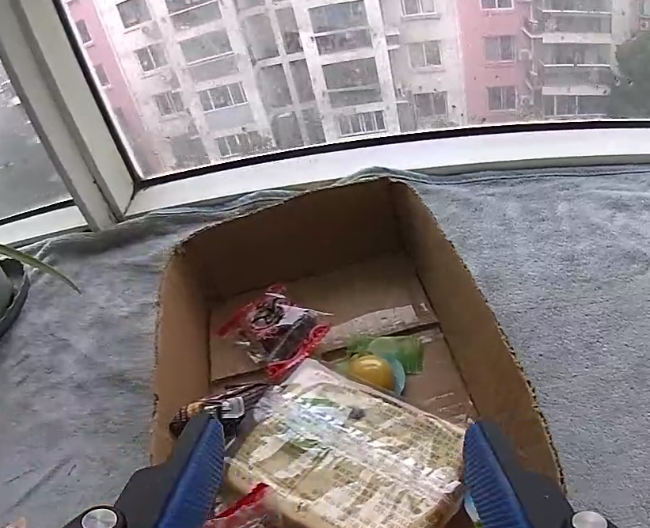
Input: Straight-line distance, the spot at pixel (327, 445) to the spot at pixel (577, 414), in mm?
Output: 142 mm
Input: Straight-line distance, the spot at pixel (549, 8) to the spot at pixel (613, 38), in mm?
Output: 68 mm
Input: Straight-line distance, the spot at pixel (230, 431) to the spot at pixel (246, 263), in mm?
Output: 152 mm
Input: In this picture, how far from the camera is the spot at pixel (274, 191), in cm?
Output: 44.6 cm
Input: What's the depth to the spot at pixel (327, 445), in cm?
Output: 21.2 cm
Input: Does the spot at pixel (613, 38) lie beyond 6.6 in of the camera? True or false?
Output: true
